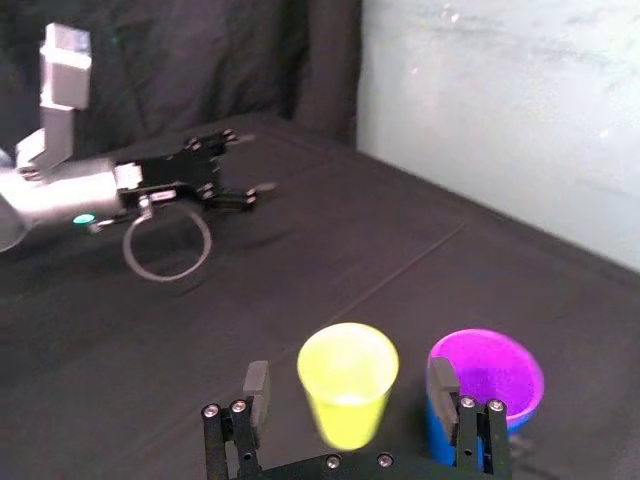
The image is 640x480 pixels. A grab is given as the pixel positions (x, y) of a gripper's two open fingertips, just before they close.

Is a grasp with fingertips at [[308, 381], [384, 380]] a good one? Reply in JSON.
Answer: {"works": false, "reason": "too_narrow"}

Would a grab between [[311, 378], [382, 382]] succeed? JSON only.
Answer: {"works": false, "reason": "too_narrow"}

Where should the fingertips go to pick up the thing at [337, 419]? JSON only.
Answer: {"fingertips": [[287, 388], [408, 390]]}

